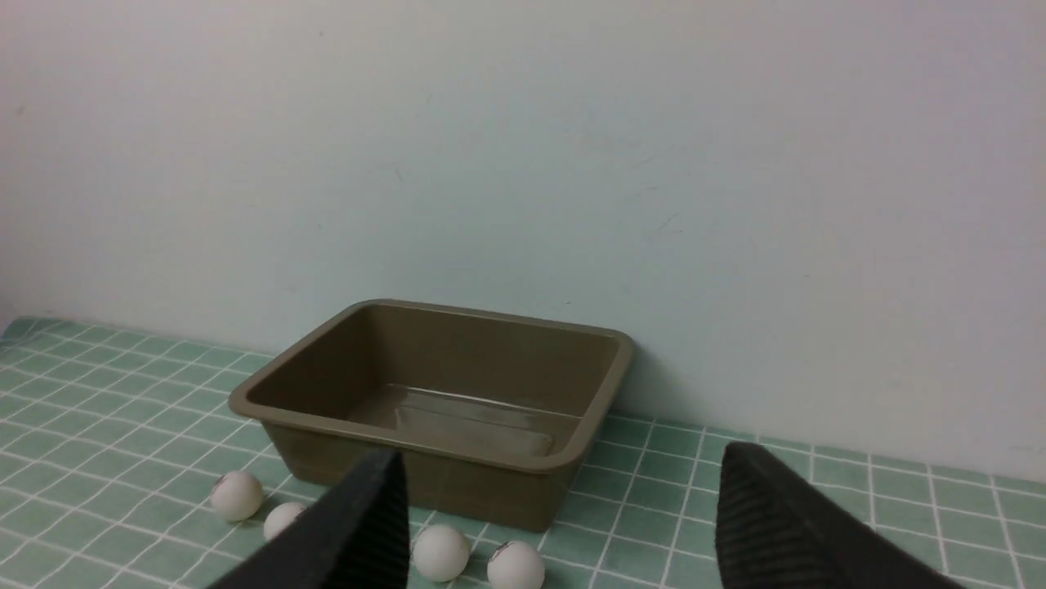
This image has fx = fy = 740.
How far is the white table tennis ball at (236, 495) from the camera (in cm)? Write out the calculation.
Actual size ≈ 3.9 cm
Opposite edges: (217, 481), (256, 511)
Apparent size = sqrt((256 - 217)^2 + (511 - 481)^2) = 49 px
Distance from the camera = focal length * actual size / apparent size = 740 * 3.9 / 49 = 58.9 cm
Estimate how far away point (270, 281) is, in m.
0.788
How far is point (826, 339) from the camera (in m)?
0.625
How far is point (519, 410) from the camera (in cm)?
69.7
